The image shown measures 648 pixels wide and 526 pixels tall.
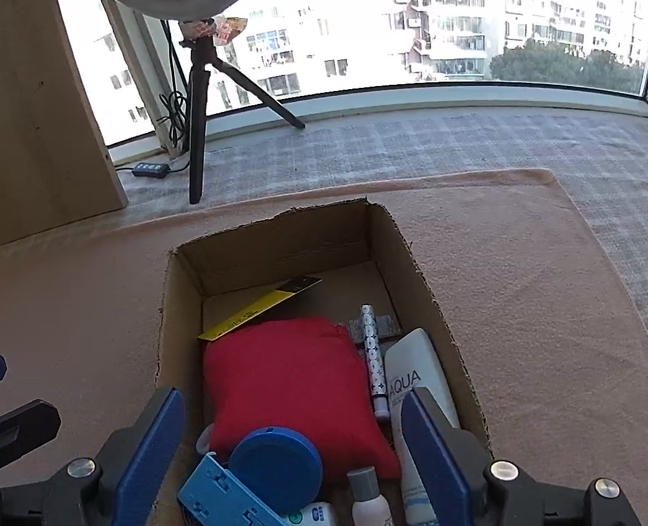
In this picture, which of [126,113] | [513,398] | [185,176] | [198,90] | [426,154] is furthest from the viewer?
[126,113]

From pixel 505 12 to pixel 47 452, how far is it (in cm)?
78.7

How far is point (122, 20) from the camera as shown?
1.202ft

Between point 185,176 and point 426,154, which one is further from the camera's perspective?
point 185,176

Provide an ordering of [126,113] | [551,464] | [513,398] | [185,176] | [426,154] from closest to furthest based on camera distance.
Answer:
1. [551,464]
2. [513,398]
3. [426,154]
4. [185,176]
5. [126,113]

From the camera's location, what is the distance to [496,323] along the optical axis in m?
0.275

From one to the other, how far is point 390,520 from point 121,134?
64.5 centimetres

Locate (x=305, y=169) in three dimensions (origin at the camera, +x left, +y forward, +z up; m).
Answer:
(0.021, 0.451, 0.112)

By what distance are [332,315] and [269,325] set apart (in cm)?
6.0

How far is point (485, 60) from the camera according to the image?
50.8 cm

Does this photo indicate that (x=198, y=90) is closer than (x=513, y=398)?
No

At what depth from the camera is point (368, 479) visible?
17.3cm

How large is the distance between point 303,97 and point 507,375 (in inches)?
18.95

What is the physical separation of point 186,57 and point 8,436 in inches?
20.62

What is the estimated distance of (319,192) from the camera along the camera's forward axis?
408 millimetres

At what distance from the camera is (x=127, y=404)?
26.5 cm

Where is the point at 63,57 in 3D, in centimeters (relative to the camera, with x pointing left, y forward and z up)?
(30.1, 33.0, 25.7)

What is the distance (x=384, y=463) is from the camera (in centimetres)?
18.5

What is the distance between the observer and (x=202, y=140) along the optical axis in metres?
0.416

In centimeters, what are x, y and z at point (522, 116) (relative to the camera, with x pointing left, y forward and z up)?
(-30.5, 49.8, 22.7)

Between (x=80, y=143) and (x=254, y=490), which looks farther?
(x=80, y=143)

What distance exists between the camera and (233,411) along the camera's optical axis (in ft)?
0.653

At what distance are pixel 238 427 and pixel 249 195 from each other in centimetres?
29.6
